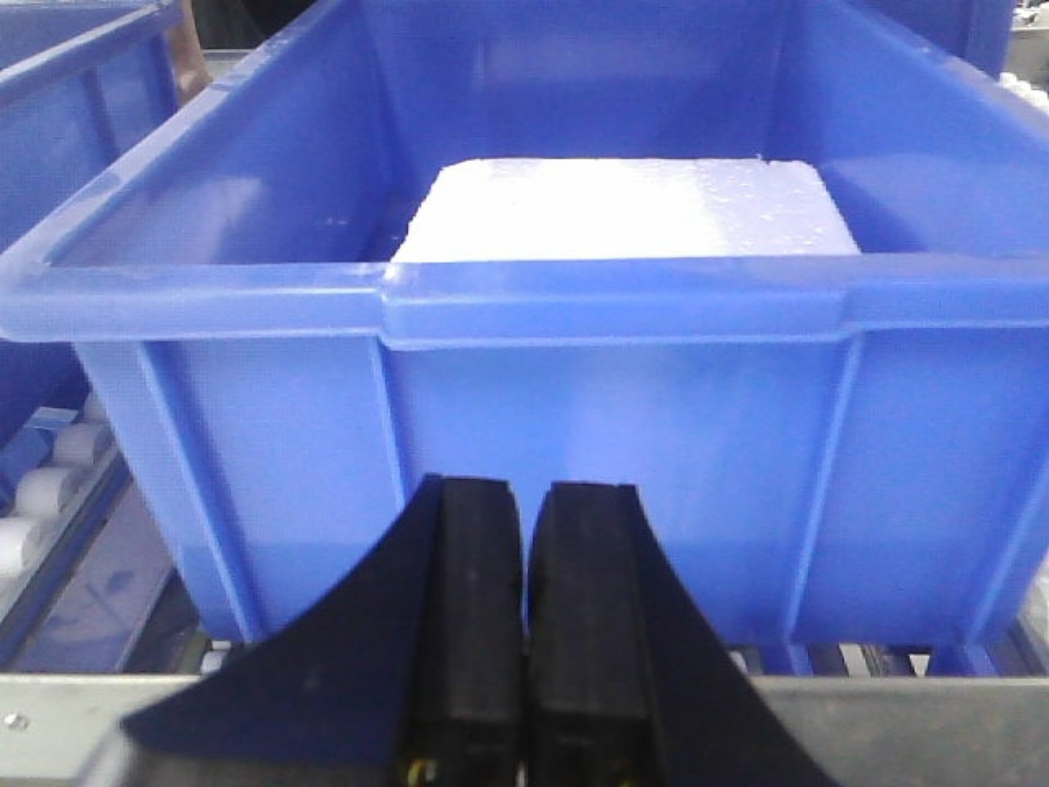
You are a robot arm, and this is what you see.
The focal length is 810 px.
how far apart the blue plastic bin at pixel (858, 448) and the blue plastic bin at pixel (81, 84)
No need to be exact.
0.47 m
